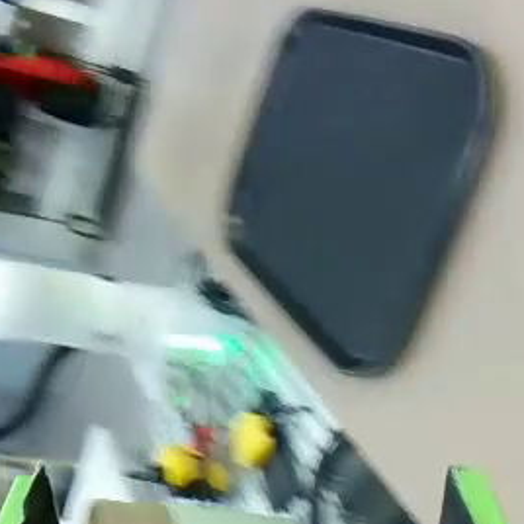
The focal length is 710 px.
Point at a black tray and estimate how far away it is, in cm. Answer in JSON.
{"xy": [374, 124], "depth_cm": 56.1}
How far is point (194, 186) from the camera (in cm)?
88.8
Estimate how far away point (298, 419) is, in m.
0.856
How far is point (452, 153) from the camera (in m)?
0.473
